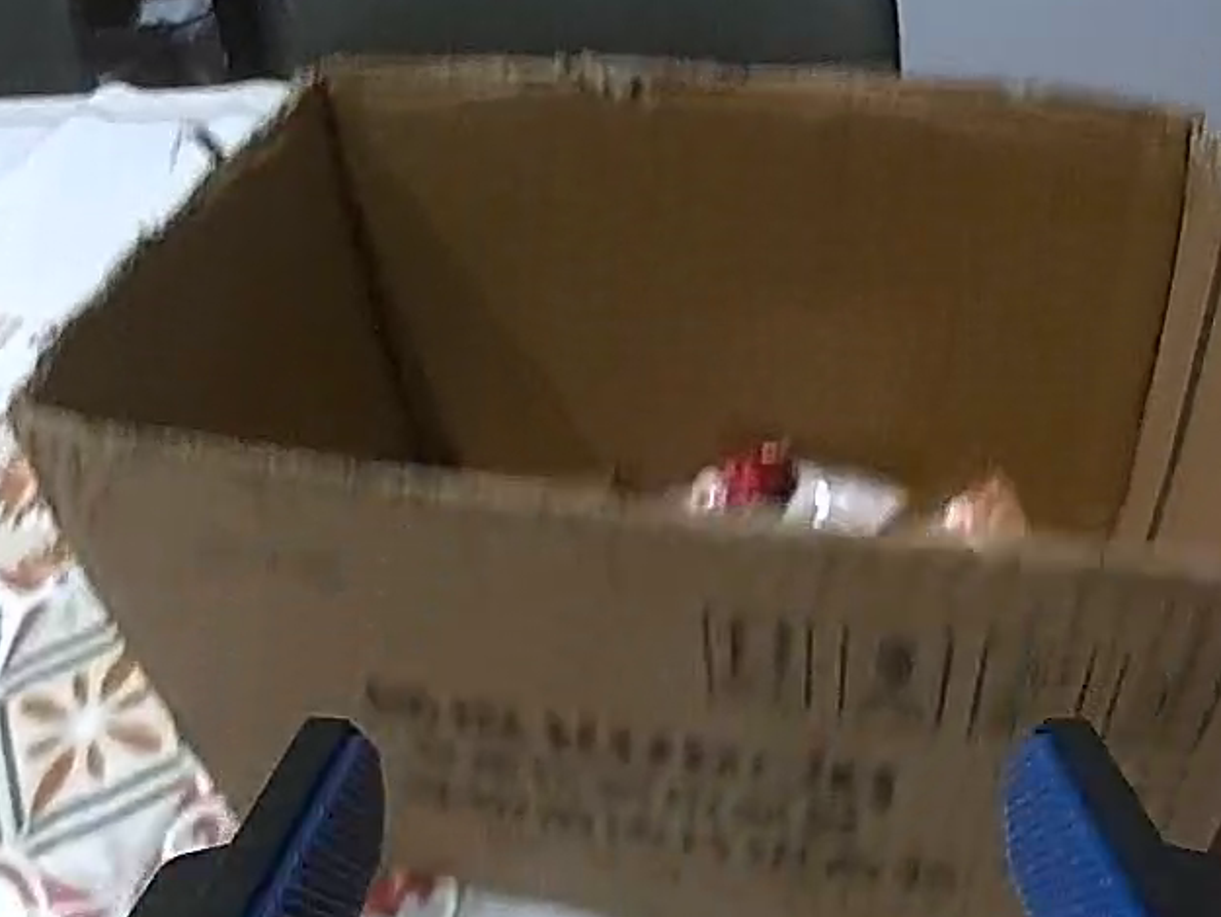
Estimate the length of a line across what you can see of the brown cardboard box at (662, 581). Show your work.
Actual size: about 19.9 cm
Endpoints: (620, 914), (726, 76)
Size in pixels = sqrt((726 - 620)^2 + (914 - 76)^2) = 845 px
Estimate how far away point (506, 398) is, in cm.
36.4
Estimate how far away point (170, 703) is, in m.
0.25
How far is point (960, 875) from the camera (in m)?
0.22
